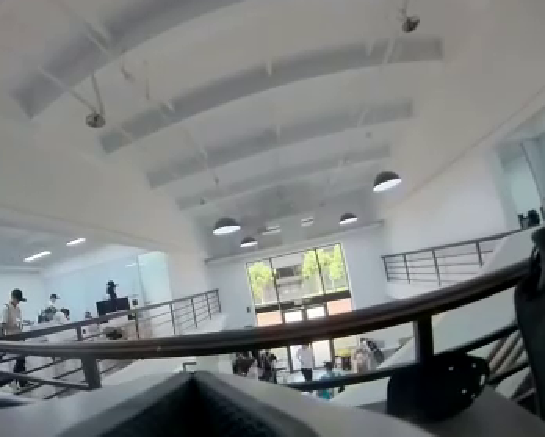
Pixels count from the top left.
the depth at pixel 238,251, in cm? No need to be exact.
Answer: Roughly 651 centimetres.
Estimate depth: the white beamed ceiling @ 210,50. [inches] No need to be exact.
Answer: It's 98 inches away.
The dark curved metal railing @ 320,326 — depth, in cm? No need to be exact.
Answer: Its depth is about 77 centimetres.
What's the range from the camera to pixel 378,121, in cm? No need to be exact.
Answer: I'd say 451 centimetres.
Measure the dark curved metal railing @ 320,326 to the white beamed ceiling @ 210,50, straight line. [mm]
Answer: Close to 3002 millimetres.
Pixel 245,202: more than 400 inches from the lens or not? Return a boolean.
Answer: false
